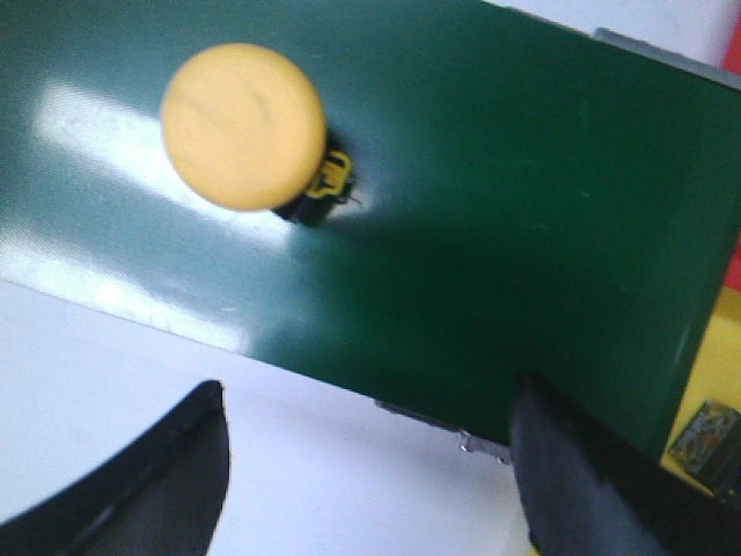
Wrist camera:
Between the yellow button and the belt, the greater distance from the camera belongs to the belt.
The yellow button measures 4.0 cm across.
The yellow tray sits 28.3 cm from the camera.
